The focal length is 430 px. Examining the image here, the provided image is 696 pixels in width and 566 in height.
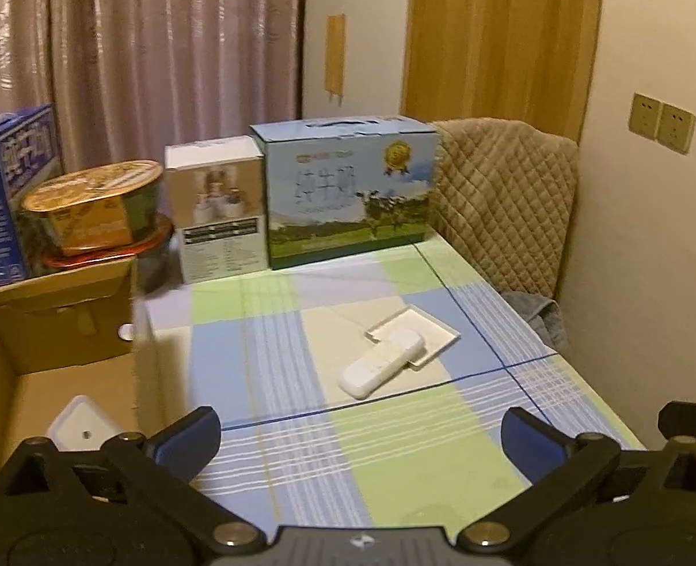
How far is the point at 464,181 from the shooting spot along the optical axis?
2.666 feet

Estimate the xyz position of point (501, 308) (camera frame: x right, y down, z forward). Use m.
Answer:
(0.221, 0.035, 0.592)

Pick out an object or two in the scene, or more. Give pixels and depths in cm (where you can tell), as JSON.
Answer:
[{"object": "blue-green milk carton", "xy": [352, 191], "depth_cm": 63.4}, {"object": "white box", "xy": [217, 208], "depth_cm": 57.1}, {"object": "checked tablecloth", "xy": [401, 460], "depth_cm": 38.1}, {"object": "flat white tray", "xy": [421, 332]}, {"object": "quilted chair", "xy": [505, 199], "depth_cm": 85.9}]

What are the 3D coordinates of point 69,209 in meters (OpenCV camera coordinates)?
(-0.345, -0.095, 0.448)

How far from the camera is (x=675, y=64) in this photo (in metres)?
0.607

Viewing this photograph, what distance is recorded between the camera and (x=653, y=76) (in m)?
0.671

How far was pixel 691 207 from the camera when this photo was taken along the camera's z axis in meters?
0.662

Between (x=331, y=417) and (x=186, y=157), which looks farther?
(x=186, y=157)

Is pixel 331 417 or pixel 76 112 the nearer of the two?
pixel 331 417

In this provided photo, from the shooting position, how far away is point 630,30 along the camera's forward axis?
0.683 m

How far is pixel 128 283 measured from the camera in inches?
16.98

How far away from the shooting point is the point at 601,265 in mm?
929

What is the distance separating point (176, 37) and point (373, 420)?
54.09 inches

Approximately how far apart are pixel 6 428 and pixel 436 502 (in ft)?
1.540

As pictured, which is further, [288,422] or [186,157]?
[186,157]

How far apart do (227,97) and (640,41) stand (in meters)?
1.250

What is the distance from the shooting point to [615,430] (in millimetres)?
398

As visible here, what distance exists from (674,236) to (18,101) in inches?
77.09
